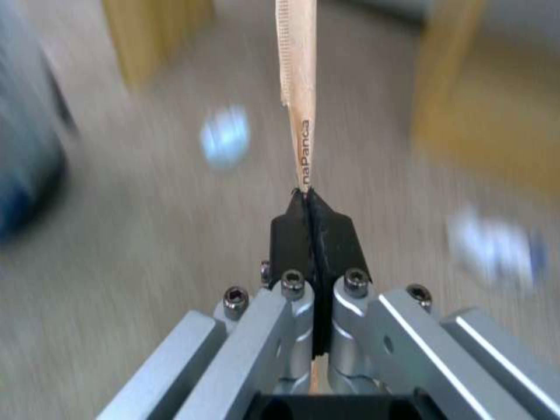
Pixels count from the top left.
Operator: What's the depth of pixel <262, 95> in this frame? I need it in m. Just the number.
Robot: 0.672
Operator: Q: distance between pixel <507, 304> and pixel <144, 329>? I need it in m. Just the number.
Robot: 0.582
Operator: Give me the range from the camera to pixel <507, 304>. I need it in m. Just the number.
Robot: 0.463
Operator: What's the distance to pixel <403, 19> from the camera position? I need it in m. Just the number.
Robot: 0.912
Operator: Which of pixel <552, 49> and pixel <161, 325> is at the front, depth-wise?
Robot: pixel <161, 325>
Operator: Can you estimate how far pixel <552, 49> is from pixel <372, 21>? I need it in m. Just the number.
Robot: 0.459
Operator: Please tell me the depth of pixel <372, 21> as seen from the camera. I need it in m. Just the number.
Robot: 0.889
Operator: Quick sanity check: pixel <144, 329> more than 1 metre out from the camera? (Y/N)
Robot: N
